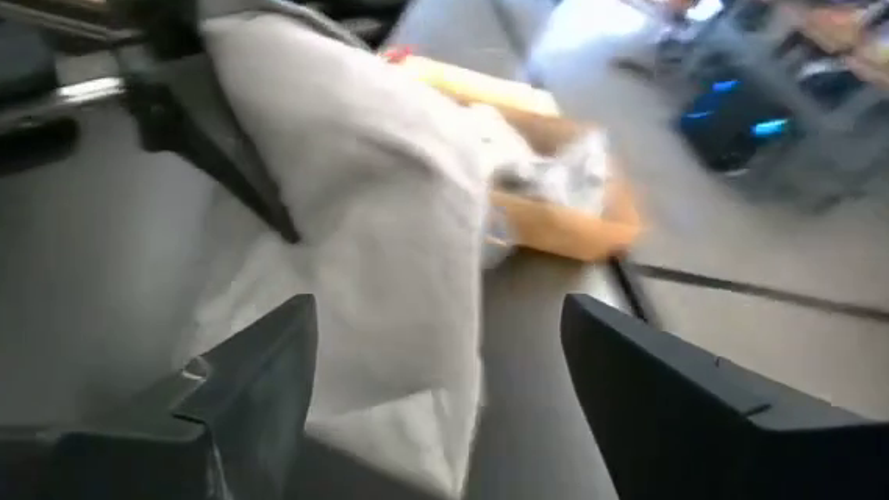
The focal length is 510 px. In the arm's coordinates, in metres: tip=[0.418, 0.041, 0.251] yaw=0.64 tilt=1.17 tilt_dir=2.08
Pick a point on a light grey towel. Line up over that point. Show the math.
Light grey towel: at (363, 138)
Spot straight below the gripper: below the picture
Error right in the picture: about -0.021 m
Error up in the picture: about 0.086 m
Picture right, in the arm's axes = (cos(yaw), sin(yaw)) = (cos(0.64), sin(0.64)) = (0.802, 0.597)
Picture up, in the arm's axes = (-sin(yaw), cos(yaw)) = (-0.597, 0.802)
Move = error right * picture right + error up * picture up = -0.021 * (0.802, 0.597) + 0.086 * (-0.597, 0.802) = (-0.068, 0.056) m
Target = tip + move = (0.418, 0.041) + (-0.068, 0.056) = (0.350, 0.097) m
Distance to move = sqrt((-0.068)^2 + 0.056^2) = 0.088 m
Lined up before the move (within 0.02 m)? 0.088 >= 0.02, so no
